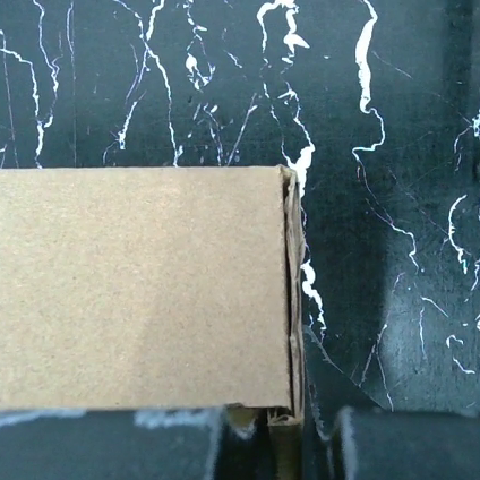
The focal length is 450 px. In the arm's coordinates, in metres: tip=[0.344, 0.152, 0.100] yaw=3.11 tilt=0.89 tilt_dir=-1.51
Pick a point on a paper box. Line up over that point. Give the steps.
Paper box: at (106, 288)
Spot straight below the gripper: (307, 315)
Error right in the image ≈ -0.029 m
Error up in the image ≈ 0.017 m
Image right, in the arm's axes = (cos(yaw), sin(yaw)) = (cos(3.11), sin(3.11)) = (-1.000, 0.032)
Image up, in the arm's axes = (-sin(yaw), cos(yaw)) = (-0.032, -1.000)
Move = error right * image right + error up * image up = -0.029 * (-1.000, 0.032) + 0.017 * (-0.032, -1.000) = (0.028, -0.018) m
Goal = tip + move = (0.344, 0.152) + (0.028, -0.018) = (0.372, 0.134) m
Distance to move = sqrt(0.028^2 + (-0.018)^2) = 0.033 m
Already lined up (within 0.02 m)? 0.033 >= 0.02, so no
